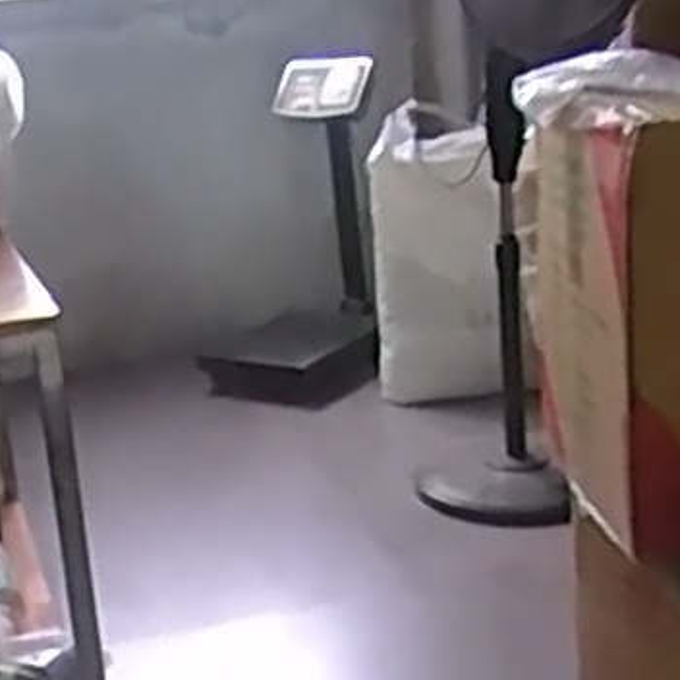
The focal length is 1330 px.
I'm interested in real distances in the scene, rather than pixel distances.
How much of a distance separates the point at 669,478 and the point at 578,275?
21.0 centimetres

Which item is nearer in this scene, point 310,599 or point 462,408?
point 310,599

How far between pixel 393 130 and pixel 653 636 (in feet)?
5.657

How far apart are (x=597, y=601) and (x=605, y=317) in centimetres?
33.8

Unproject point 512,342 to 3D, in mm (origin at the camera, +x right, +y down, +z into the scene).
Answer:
(331, 5, 2597)

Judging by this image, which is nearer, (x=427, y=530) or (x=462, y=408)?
(x=427, y=530)

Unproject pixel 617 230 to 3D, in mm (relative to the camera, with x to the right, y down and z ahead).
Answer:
(241, -96, 1186)

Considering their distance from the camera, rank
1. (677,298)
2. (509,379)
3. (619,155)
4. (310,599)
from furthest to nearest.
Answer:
(509,379)
(310,599)
(677,298)
(619,155)

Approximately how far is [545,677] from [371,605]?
0.342m

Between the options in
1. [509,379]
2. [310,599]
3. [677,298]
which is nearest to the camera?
[677,298]

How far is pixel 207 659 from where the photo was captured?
83.38 inches

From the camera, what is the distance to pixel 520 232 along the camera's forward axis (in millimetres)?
2372

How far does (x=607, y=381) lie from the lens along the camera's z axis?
1.257 meters

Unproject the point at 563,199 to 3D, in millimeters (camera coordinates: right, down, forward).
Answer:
(211, -133, 1285)

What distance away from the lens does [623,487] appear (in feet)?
4.156

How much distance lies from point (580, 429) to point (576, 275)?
156 mm

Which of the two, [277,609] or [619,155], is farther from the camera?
[277,609]

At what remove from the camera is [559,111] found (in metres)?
1.280

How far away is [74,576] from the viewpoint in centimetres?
133.3

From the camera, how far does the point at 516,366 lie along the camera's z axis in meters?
2.582

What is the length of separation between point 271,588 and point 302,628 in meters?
0.116

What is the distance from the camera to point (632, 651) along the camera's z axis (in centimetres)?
137.8

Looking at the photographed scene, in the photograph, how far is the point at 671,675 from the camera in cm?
134.0
